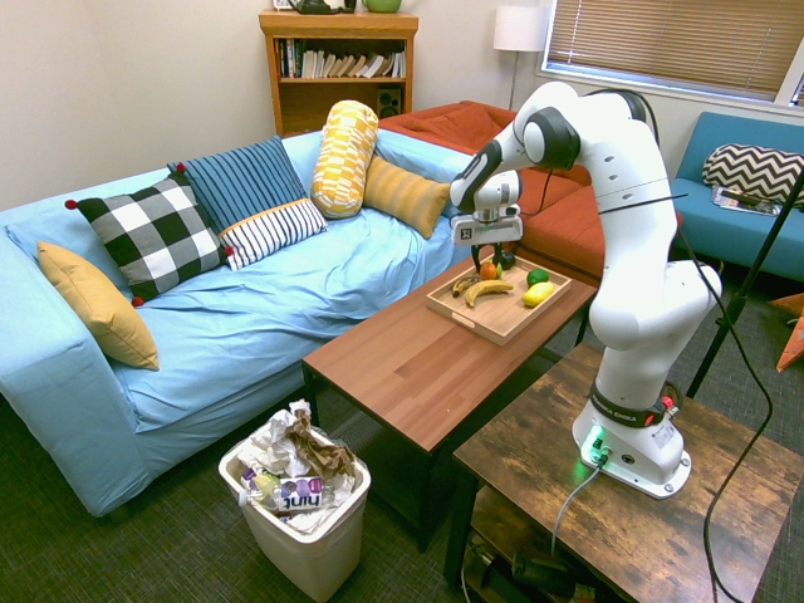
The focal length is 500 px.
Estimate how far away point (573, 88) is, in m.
0.91
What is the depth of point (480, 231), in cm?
138.4
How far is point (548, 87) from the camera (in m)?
0.91
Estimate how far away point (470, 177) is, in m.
1.15
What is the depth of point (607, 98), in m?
0.83
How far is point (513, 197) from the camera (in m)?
1.23
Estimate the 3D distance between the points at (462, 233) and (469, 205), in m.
0.18
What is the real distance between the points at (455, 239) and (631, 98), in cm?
62.0
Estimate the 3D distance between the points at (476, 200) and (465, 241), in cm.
20.4
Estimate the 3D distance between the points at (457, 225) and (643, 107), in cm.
59.9
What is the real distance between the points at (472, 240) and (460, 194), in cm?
21.7
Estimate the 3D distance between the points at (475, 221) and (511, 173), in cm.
18.7
